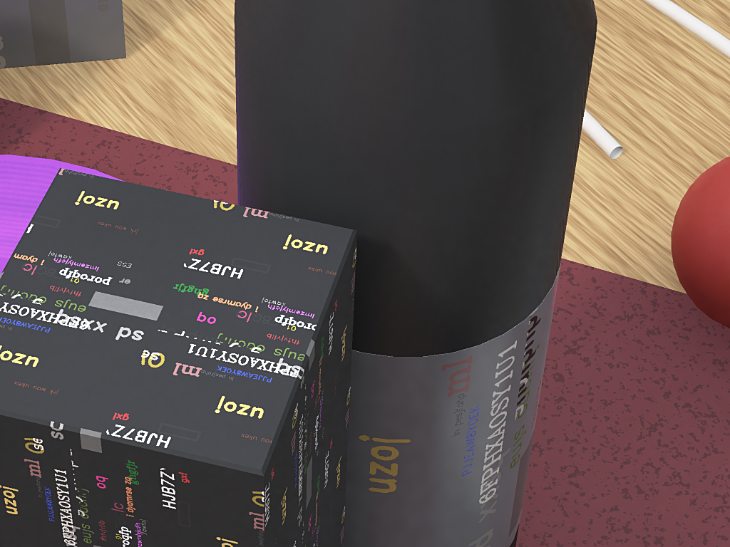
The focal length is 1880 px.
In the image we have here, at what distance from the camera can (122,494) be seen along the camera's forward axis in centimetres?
40.5

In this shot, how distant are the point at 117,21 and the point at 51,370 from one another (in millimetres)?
403

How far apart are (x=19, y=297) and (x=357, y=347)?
98 mm

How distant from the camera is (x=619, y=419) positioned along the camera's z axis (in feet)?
2.19

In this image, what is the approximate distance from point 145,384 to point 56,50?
0.41 m

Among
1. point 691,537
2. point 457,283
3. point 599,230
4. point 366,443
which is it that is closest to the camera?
point 457,283

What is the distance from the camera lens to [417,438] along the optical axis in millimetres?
504

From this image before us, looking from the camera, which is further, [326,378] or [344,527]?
[344,527]

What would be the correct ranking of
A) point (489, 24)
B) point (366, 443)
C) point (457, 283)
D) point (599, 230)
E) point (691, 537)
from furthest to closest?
point (599, 230)
point (691, 537)
point (366, 443)
point (457, 283)
point (489, 24)

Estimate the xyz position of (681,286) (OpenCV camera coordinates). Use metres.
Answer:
(0.121, 0.005, 0.719)

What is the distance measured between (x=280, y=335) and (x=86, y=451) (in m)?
0.05

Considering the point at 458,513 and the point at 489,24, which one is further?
the point at 458,513

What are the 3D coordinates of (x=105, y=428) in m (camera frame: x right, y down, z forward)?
(-0.055, 0.033, 0.394)

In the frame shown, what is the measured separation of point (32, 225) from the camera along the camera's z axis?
43.4 cm

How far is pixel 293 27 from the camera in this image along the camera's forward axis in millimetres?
429

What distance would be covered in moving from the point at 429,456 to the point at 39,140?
1.011ft

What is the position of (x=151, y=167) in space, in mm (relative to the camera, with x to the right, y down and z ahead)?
(-86, -43, 752)

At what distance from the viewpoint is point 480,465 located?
52.4 centimetres

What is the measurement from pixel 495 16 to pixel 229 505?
0.405 feet

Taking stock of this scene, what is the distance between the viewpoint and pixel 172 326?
1.359 feet

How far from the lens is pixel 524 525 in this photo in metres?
0.64

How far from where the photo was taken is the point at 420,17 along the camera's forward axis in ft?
1.36

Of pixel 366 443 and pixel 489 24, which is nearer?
pixel 489 24
